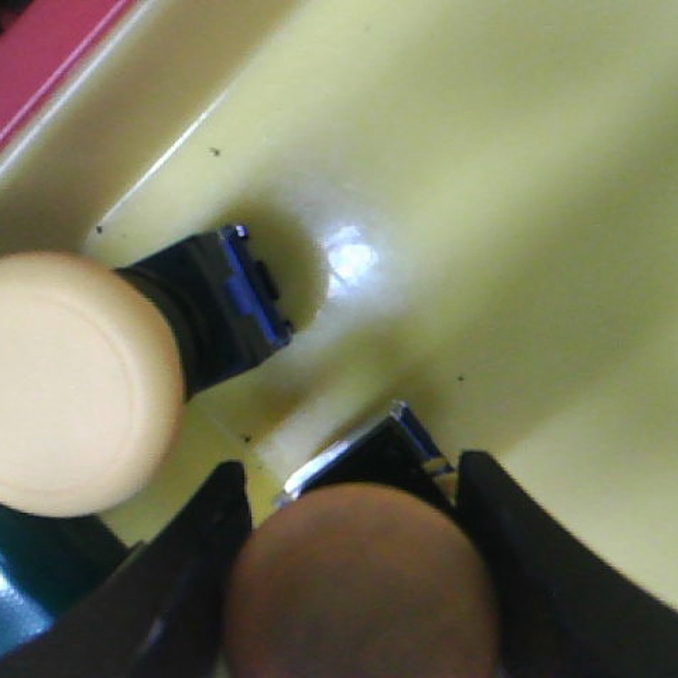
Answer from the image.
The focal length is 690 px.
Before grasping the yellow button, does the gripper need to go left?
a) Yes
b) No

a

